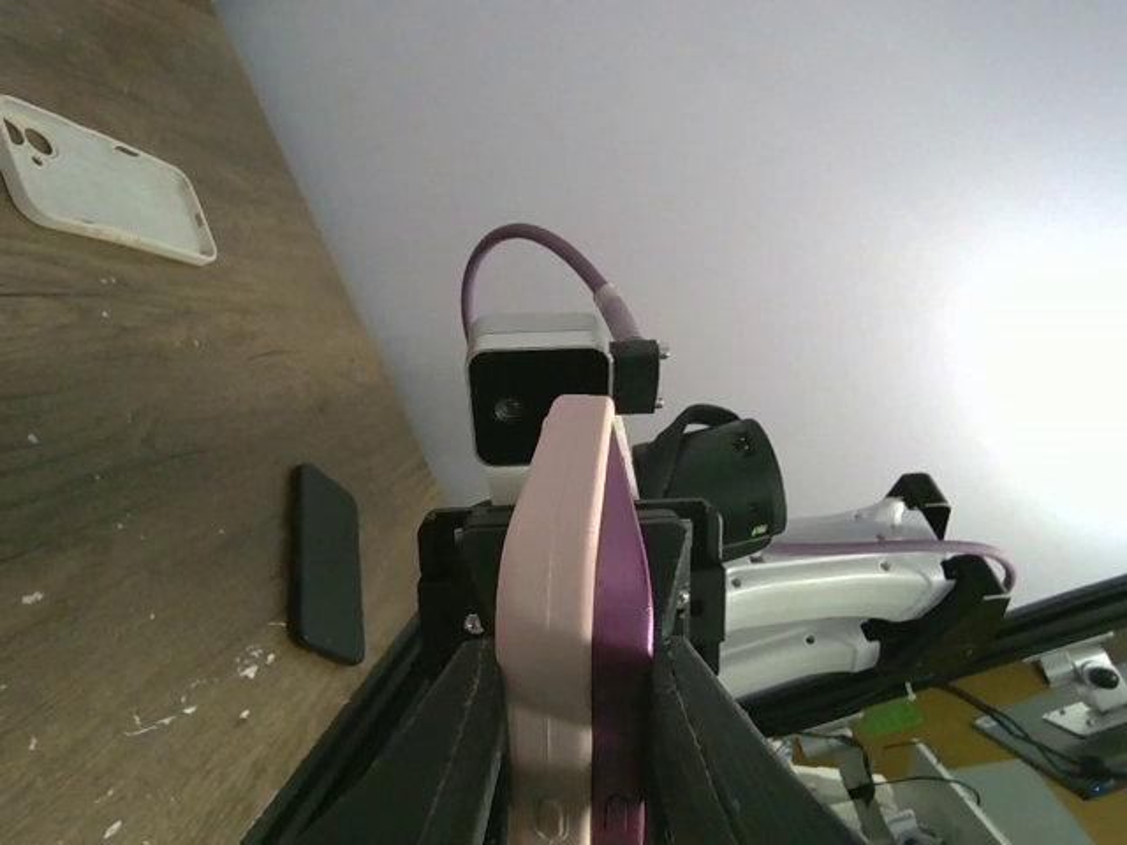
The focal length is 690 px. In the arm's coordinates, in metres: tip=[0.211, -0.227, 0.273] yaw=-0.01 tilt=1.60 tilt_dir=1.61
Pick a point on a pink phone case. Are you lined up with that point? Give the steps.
Pink phone case: pixel (550, 581)
Going straight down, the gripper lands: left of the image
Error right in the image ≈ -0.017 m, ignoring height (the point only appears right of the landing spot because of the viewpoint)
Error up in the image ≈ -0.002 m
Image right, in the arm's axes = (cos(yaw), sin(yaw)) = (cos(-0.01), sin(-0.01)) = (1.000, -0.010)
Image up, in the arm's axes = (-sin(yaw), cos(yaw)) = (0.010, 1.000)
Move = error right × image right + error up × image up = -0.017 × (1.000, -0.010) + (-0.002) × (0.010, 1.000) = (-0.017, -0.002) m
New position = tip + move = (0.211, -0.227) + (-0.017, -0.002) = (0.194, -0.229) m
Length of the move = √((-0.017)² + (-0.002)²) = 0.017 m
Lined up (within 0.02 m)? 0.017 < 0.02, so yes
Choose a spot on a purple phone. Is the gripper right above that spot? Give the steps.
Purple phone: pixel (624, 590)
Going straight down, the gripper lands: left of the image
Error right in the image ≈ -0.011 m, ignoring height (the point only appears right of the landing spot because of the viewpoint)
Error up in the image ≈ -0.001 m
Image right, in the arm's axes = (cos(yaw), sin(yaw)) = (cos(-0.01), sin(-0.01)) = (1.000, -0.010)
Image up, in the arm's axes = (-sin(yaw), cos(yaw)) = (0.010, 1.000)
Move = error right × image right + error up × image up = -0.011 × (1.000, -0.010) + (-0.001) × (0.010, 1.000) = (-0.011, -0.001) m
New position = tip + move = (0.211, -0.227) + (-0.011, -0.001) = (0.200, -0.228) m
Length of the move = √((-0.011)² + (-0.001)²) = 0.011 m
Lined up (within 0.02 m)? 0.011 < 0.02, so yes
